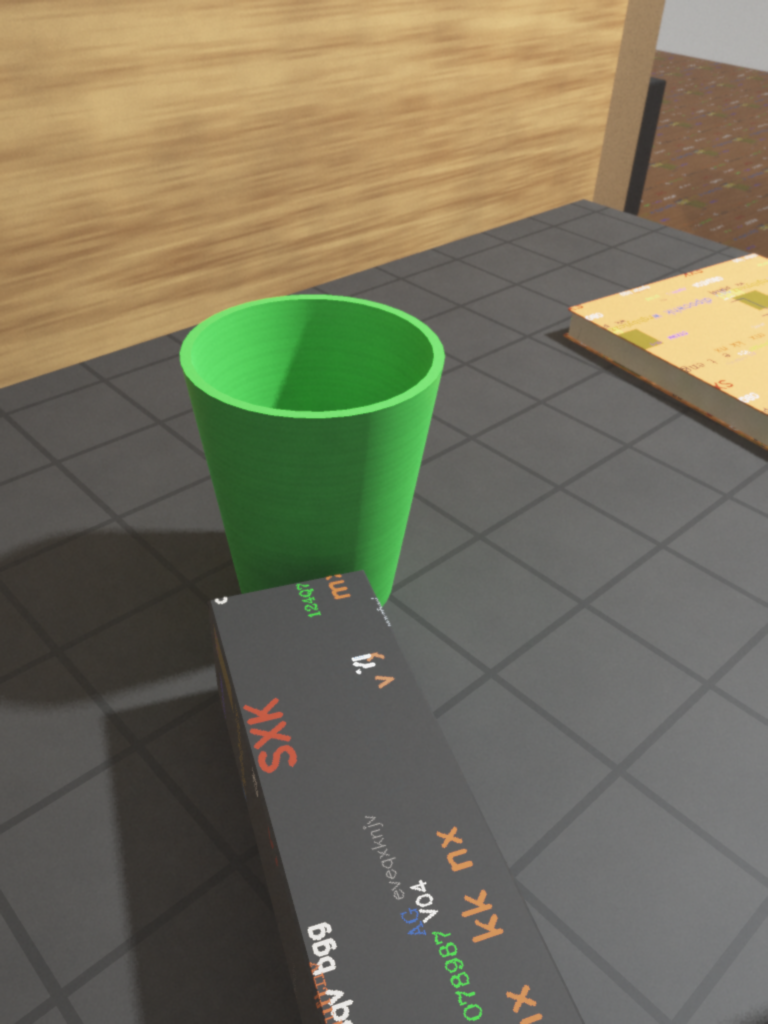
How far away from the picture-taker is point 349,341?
0.949 ft

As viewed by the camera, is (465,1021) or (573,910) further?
(573,910)

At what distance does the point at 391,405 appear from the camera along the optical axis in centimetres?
23.2

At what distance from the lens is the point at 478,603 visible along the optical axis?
0.996 ft

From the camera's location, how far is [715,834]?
0.236 meters

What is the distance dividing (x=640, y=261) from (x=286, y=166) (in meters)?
0.237

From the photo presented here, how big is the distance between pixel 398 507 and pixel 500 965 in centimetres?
13.4

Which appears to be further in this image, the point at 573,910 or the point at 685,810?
the point at 685,810

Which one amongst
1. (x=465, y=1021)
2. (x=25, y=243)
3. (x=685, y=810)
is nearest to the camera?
(x=465, y=1021)

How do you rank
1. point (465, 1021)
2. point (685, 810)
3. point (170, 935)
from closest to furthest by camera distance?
point (465, 1021) → point (170, 935) → point (685, 810)

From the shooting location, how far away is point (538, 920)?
21.5cm

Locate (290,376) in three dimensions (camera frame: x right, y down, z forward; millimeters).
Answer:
(-31, -45, 295)

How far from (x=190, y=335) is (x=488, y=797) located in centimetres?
15.7

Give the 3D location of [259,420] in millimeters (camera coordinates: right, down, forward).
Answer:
(-32, -24, 229)

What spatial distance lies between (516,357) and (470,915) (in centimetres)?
32.0

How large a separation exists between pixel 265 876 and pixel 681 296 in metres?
0.383

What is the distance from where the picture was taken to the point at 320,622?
0.239 metres

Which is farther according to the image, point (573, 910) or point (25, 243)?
point (25, 243)

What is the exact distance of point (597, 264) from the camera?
0.553 m

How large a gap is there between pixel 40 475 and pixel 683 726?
10.11 inches

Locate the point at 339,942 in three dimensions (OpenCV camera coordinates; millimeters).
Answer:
(-9, 83, 170)

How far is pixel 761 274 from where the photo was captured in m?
0.508

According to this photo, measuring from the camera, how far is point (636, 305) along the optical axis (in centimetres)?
46.7
